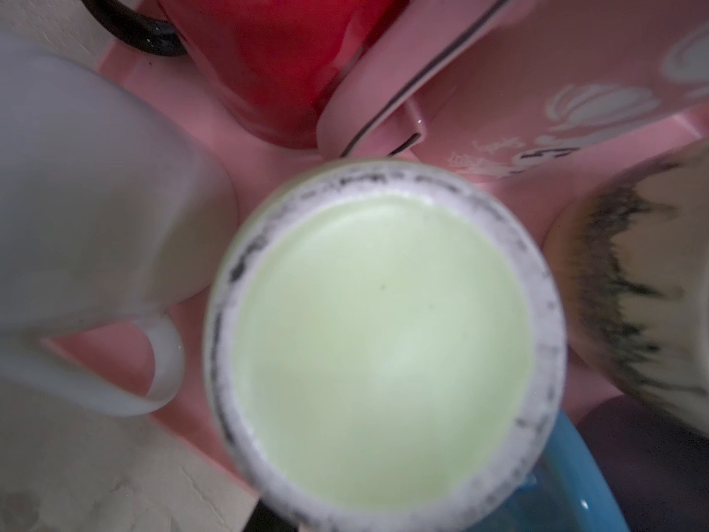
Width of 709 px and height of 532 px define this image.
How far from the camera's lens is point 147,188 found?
0.08m

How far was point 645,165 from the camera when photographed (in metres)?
0.12

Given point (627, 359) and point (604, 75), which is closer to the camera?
point (604, 75)

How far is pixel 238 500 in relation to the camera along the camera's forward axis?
15.5cm

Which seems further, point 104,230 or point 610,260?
point 610,260

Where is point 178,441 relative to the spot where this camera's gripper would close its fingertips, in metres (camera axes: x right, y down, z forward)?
(-0.084, 0.037, 0.055)

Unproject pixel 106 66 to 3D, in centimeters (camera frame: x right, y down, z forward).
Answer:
(-11.4, -8.6, 12.7)

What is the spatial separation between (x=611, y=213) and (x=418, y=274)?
0.347 feet

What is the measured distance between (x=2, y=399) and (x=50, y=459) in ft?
0.12

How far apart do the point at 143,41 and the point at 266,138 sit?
6.3cm

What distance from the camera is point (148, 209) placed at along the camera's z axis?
3.06 inches

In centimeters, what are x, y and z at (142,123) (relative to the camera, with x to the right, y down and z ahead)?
(-6.2, -3.9, 8.2)

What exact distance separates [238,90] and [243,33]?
31 mm

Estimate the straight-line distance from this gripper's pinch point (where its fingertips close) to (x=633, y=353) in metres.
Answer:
0.10

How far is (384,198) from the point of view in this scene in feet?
0.16

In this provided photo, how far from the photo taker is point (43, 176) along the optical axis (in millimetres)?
52

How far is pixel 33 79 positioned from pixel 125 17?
0.09 m

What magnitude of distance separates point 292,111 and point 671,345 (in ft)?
0.46

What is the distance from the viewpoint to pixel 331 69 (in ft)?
0.29

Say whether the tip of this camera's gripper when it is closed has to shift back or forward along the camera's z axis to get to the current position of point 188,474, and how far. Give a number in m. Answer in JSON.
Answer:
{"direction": "forward", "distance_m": 0.056}

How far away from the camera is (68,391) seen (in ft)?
0.26

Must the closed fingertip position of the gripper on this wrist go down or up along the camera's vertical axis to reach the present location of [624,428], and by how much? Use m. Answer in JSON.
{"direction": "down", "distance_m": 0.024}

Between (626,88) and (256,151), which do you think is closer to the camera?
(626,88)

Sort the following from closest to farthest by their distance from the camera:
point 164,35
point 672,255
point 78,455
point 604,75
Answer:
point 604,75 < point 672,255 < point 164,35 < point 78,455

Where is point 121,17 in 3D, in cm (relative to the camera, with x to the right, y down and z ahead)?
(-9.7, -9.6, 11.4)

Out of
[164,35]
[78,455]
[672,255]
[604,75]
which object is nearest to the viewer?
[604,75]

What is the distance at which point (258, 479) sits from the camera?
0.156 feet
